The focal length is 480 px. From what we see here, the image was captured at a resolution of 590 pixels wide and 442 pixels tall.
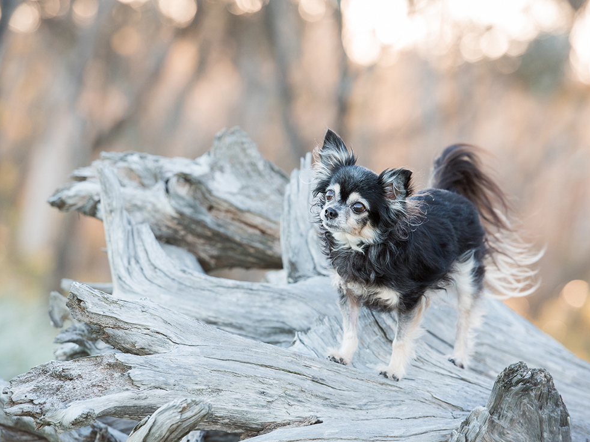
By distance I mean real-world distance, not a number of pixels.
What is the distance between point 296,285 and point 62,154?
7.40 m

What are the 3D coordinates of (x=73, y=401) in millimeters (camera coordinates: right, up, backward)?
(-1059, -862, -2267)

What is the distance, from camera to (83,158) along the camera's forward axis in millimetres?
9364

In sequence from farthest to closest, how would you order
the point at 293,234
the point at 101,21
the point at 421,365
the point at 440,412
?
the point at 101,21 > the point at 293,234 > the point at 421,365 > the point at 440,412

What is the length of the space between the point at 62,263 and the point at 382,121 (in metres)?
7.07

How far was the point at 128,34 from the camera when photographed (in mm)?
9573

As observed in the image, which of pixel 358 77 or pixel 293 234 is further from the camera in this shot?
pixel 358 77

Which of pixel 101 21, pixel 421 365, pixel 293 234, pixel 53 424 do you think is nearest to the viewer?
pixel 53 424

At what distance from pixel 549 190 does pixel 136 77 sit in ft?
29.0

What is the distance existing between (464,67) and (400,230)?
810 centimetres

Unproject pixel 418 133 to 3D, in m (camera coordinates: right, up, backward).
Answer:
(2.54, 1.81, -9.85)

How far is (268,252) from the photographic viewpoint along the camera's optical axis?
15.7 feet

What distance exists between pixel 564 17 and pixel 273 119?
238 inches

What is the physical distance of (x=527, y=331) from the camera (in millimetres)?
4334

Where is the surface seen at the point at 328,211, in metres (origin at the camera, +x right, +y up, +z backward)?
(0.19, 0.06, -2.78)

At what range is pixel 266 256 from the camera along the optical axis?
4.83 metres

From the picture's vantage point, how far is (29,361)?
545 cm

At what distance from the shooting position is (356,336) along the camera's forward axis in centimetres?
306

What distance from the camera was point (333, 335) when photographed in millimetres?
3303

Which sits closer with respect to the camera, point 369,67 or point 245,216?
point 245,216

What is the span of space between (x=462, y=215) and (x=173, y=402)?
2347 millimetres

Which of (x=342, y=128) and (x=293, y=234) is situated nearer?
(x=293, y=234)

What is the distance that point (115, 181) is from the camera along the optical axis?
12.4 feet
